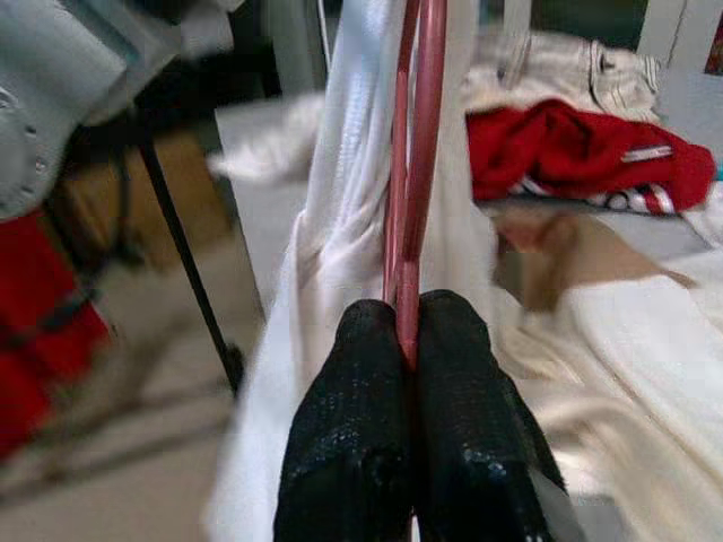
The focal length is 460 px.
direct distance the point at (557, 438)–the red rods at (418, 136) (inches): 6.9
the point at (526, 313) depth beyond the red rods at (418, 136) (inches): 7.7
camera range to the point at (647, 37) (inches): 39.4
